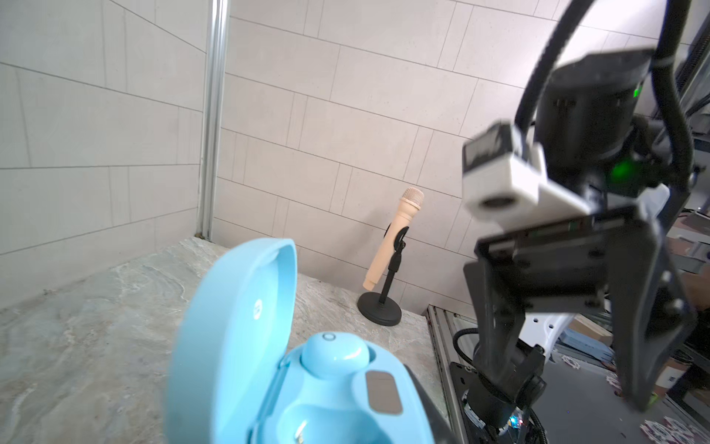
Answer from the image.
Compute the depth of the spot at pixel (x=420, y=76) in camera coordinates. Measure in centimeters. 59.1 centimeters
How far back from the lens is the spot at pixel (x=131, y=23), in centimeters? 46.2 centimeters
I'm trying to tell which is farther from the camera, the spot at pixel (x=408, y=73) or the spot at pixel (x=526, y=291). the spot at pixel (x=408, y=73)
Estimate the distance that separates the spot at pixel (x=420, y=76) and the spot at pixel (x=131, y=23). Measure in centimeters. 59.3 centimeters
How much distance separates the camera from the spot at pixel (x=75, y=94), in centimeters? 41.6 centimeters
Guess how far the spot at pixel (x=145, y=128) is from the lens. Measure in centimeters. 54.3 centimeters
If you stretched a string from the spot at pixel (x=408, y=73) straight to the spot at pixel (x=342, y=224), how long would it be, in centimeters? 39.4 centimeters
